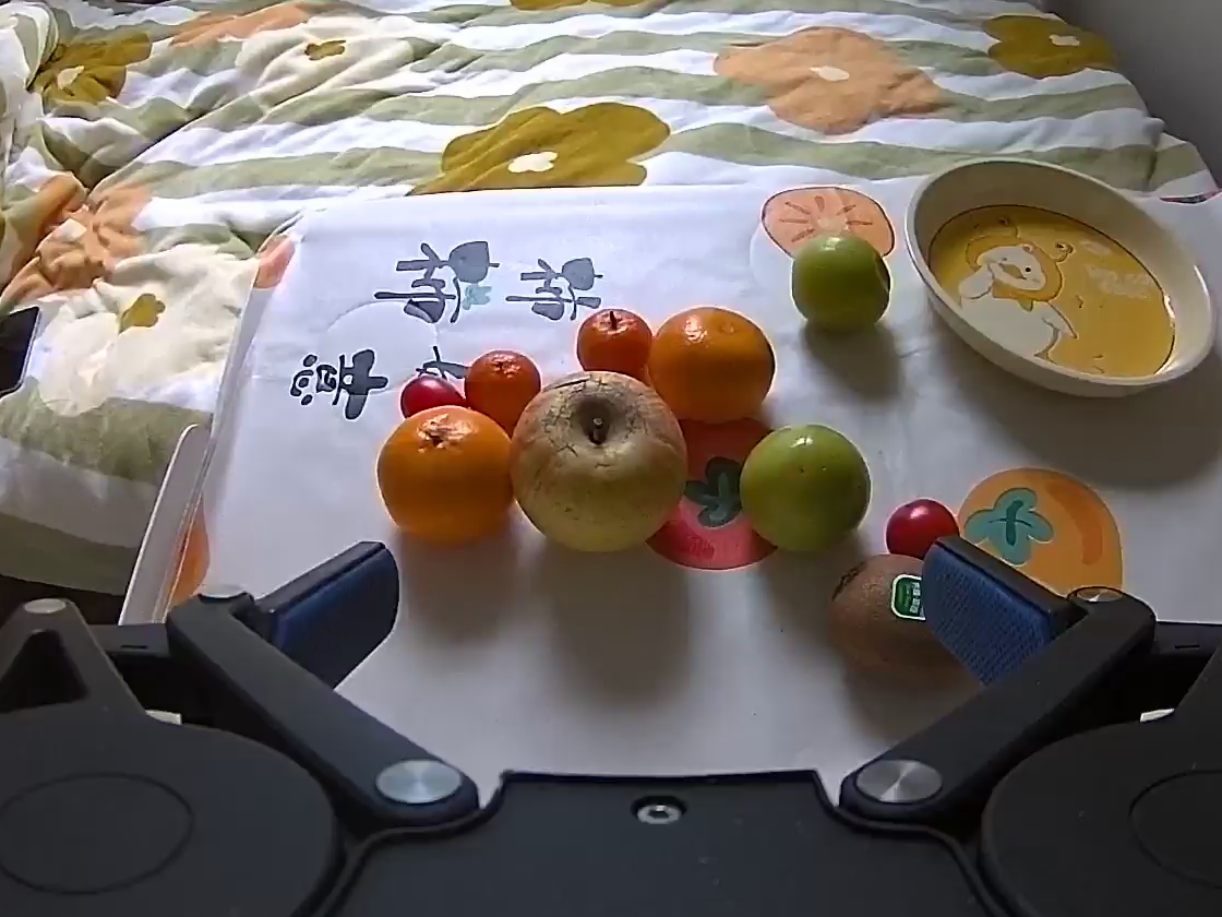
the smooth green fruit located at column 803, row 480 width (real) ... 52 mm
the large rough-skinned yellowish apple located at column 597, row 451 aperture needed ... 68 mm
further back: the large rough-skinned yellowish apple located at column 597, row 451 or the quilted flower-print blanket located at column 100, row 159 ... the quilted flower-print blanket
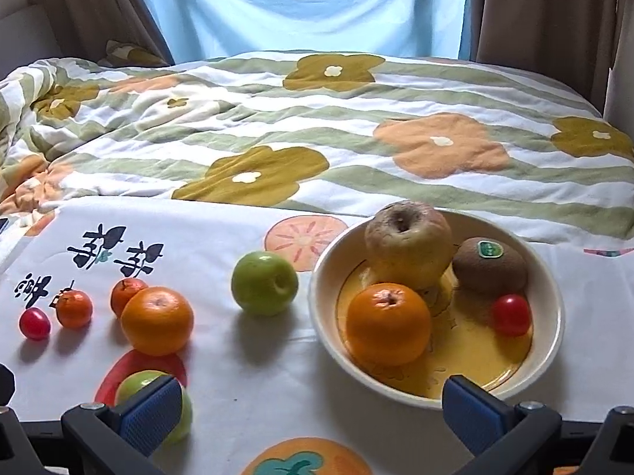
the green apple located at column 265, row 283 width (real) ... 52 mm
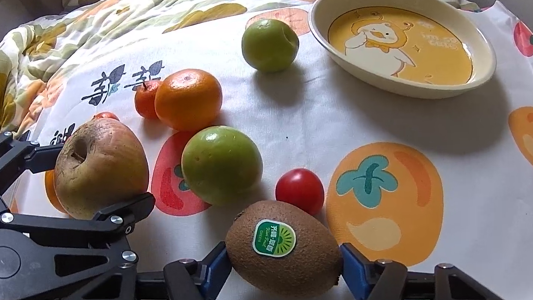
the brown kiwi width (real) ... 57 mm
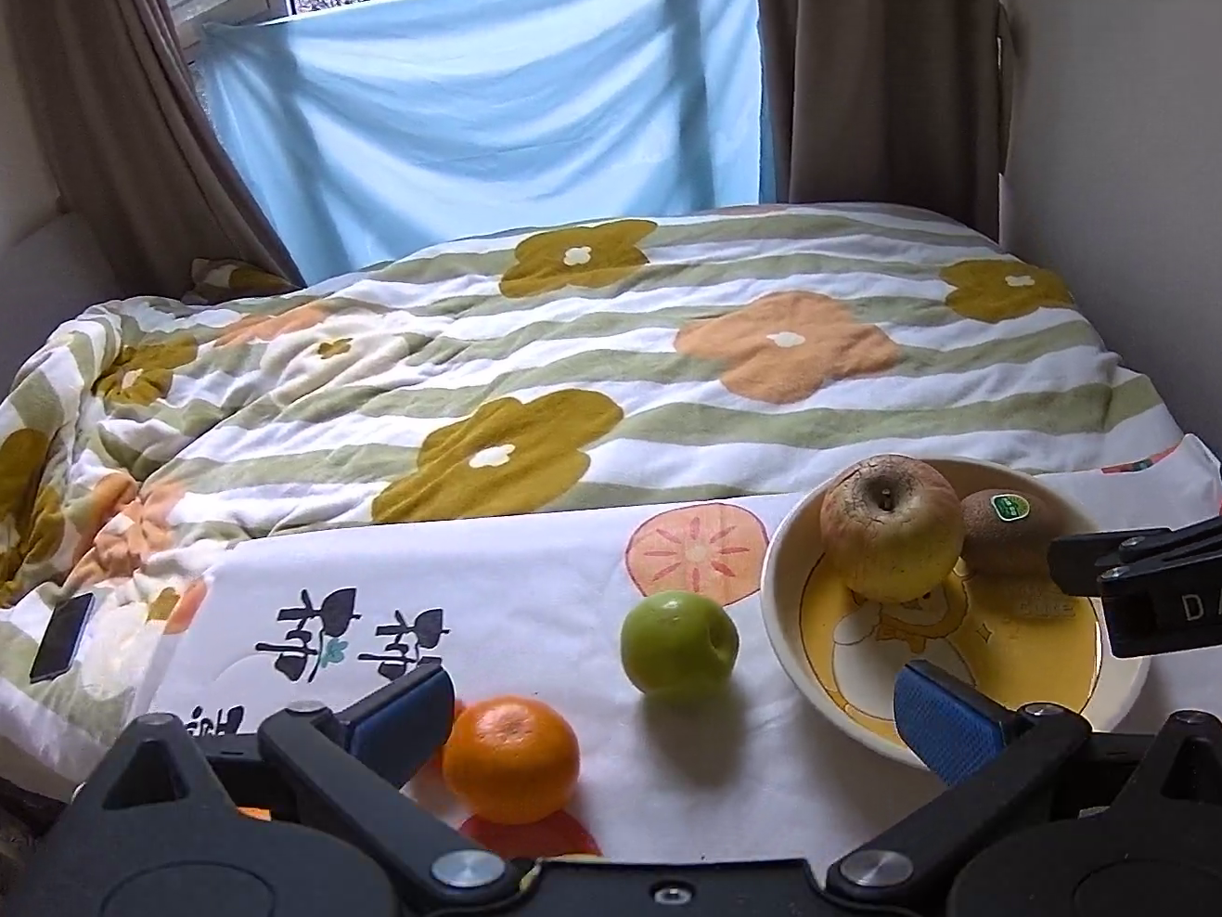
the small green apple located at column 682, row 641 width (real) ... 53 mm
